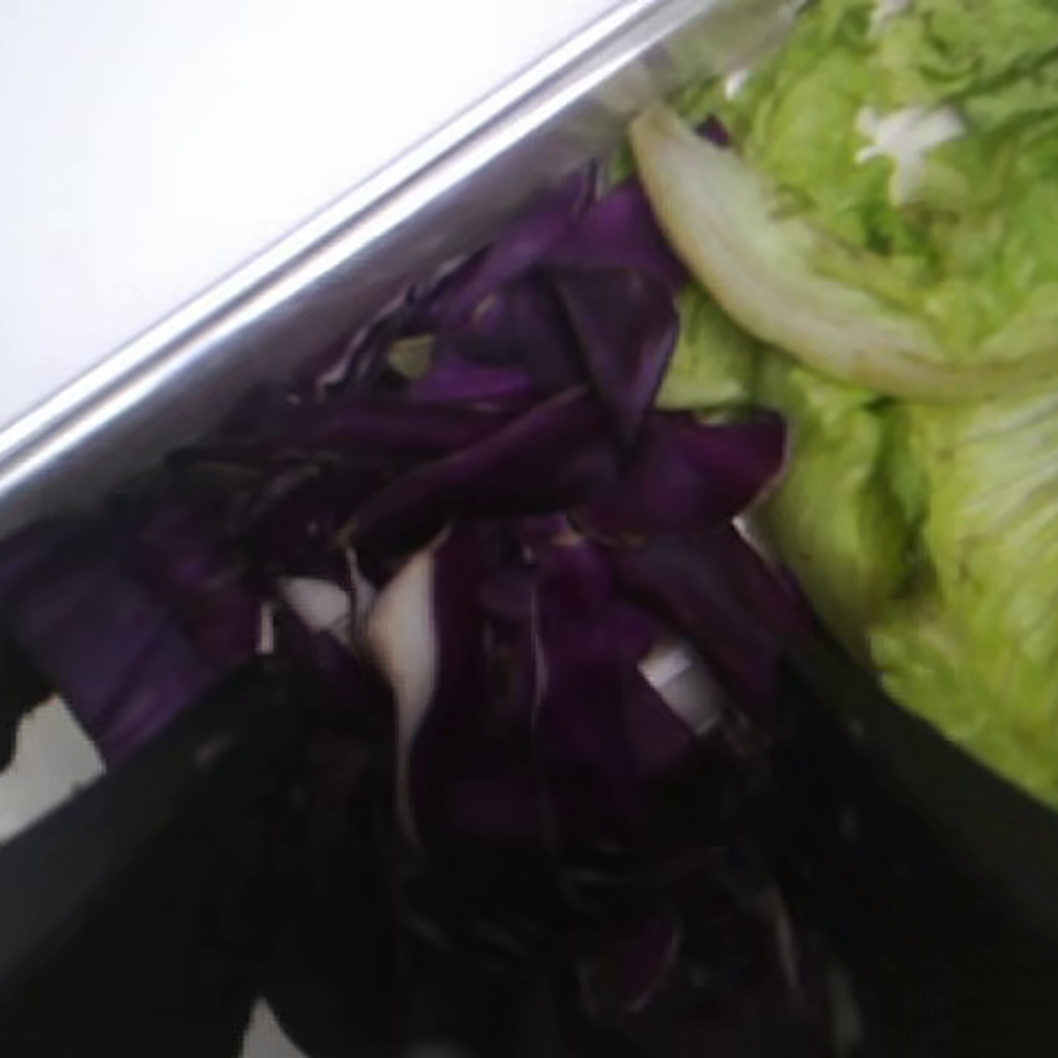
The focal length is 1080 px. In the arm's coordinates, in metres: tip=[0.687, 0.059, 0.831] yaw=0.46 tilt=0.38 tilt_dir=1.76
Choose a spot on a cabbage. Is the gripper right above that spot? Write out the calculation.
Cabbage: pixel (512, 598)
Going straight down, the gripper lands at: (529, 703)
Error right in the image ≈ -0.002 m
Error up in the image ≈ 0.012 m
Image right, in the arm's axes = (cos(yaw), sin(yaw)) = (cos(0.46), sin(0.46)) = (0.896, 0.444)
Image up, in the arm's axes = (-sin(yaw), cos(yaw)) = (-0.444, 0.896)
Move = error right × image right + error up × image up = -0.002 × (0.896, 0.444) + 0.012 × (-0.444, 0.896) = (-0.007, 0.010) m
New position = tip + move = (0.687, 0.059) + (-0.007, 0.010) = (0.680, 0.069) m
Distance to move = √((-0.007)² + 0.010²) = 0.012 m
Lined up (within 0.02 m)? 0.012 < 0.02, so yes
